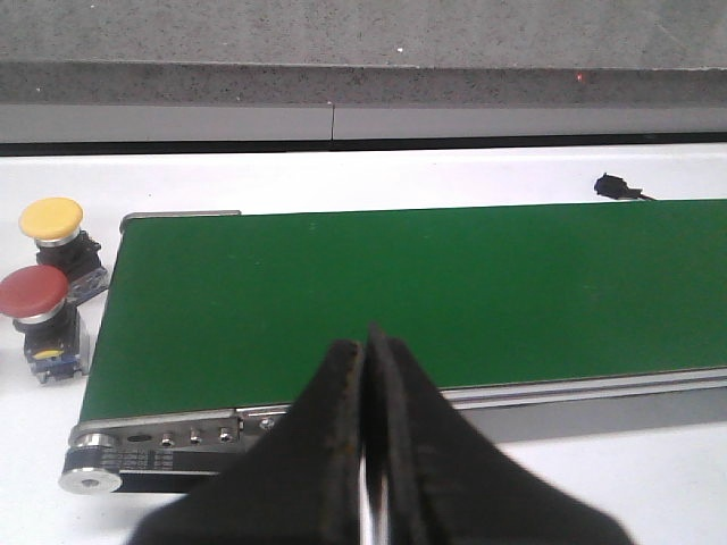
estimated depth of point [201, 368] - 30.3 cm.
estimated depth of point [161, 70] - 48.0 cm.
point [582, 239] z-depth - 40.1 cm.
